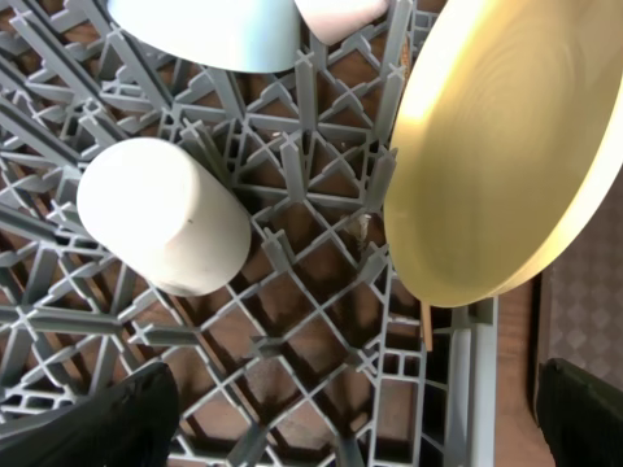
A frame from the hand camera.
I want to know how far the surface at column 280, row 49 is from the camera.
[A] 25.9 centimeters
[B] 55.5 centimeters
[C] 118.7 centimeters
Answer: [A]
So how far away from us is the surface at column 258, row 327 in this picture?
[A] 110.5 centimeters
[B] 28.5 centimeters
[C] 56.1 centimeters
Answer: [B]
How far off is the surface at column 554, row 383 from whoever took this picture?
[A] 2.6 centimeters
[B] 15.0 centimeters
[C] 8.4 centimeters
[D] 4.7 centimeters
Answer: [C]
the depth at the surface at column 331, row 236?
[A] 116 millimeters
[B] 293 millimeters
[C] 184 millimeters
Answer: [B]
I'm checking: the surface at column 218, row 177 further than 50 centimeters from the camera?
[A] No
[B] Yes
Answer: [A]
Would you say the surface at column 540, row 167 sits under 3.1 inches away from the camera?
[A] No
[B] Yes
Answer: [A]
